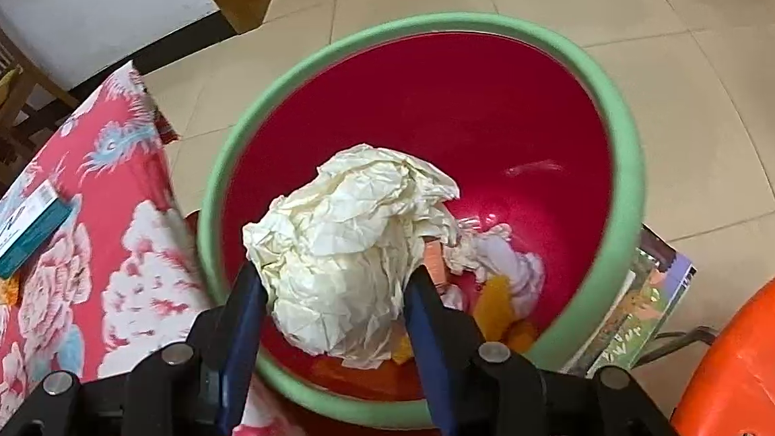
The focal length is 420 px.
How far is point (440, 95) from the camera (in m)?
0.30
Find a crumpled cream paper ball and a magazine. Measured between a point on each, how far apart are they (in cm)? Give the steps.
Crumpled cream paper ball: pixel (349, 236), depth ≈ 10.6 cm
Magazine: pixel (652, 296), depth ≈ 30.3 cm
Offset across the image ≈ 33.0 cm
Depth offset = 30.3 − 10.6 = 19.7 cm
Straight-line distance = √(offset across the image² + depth offset²) = √(33.0² + 19.7²) = 38.4 cm
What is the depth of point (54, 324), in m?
0.23
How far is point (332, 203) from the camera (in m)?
0.11
